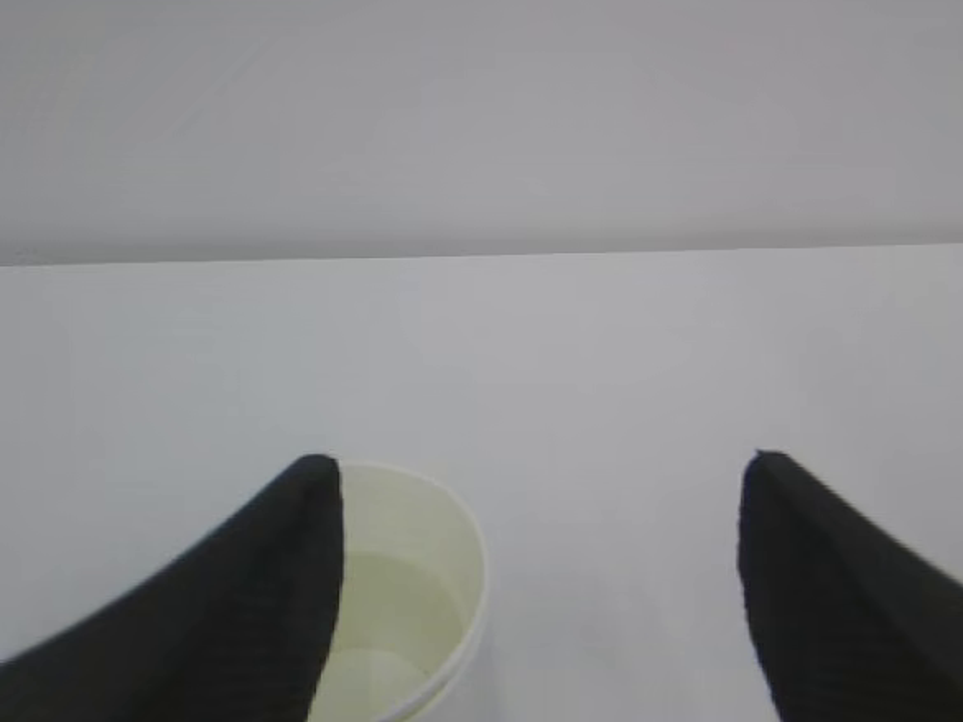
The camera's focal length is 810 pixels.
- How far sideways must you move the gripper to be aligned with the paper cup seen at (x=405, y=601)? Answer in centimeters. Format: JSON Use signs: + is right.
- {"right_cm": -3.6}
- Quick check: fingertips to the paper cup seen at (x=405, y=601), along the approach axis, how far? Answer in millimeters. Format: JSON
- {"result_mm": 76}
